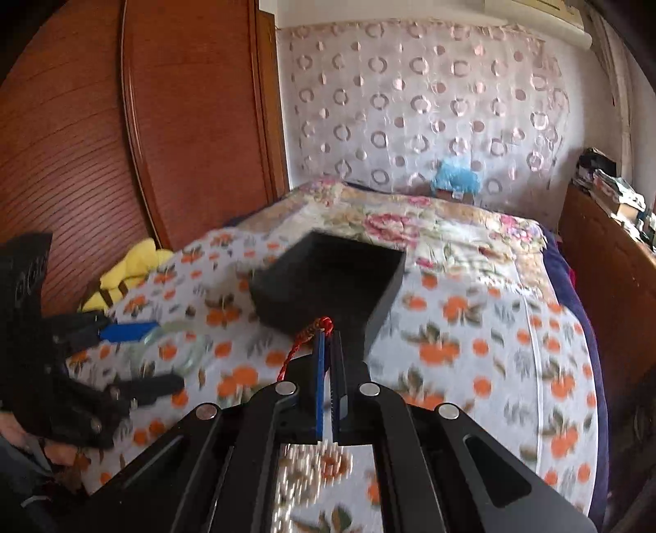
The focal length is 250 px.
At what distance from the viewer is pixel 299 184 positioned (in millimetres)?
2321

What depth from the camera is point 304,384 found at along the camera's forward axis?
0.084 m

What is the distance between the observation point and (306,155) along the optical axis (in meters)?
2.106

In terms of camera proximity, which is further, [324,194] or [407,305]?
[324,194]

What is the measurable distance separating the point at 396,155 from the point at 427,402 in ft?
6.505

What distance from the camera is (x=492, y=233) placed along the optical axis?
974 mm

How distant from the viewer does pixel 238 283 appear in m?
0.340

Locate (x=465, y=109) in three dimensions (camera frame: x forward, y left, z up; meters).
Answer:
(1.328, -1.005, 1.217)

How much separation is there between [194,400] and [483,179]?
2.092 m

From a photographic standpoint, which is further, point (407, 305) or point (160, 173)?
point (160, 173)

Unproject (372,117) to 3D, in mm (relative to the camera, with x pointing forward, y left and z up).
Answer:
(1675, -357, 1245)

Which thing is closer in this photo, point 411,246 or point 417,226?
point 411,246

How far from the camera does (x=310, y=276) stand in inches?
12.96

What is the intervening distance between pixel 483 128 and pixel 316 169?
148.6 cm

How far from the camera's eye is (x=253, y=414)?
0.206ft

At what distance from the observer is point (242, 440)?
5.2 centimetres

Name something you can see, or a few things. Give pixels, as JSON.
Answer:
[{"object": "red cord bracelet", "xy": [327, 324]}]

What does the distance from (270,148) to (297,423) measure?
1410mm
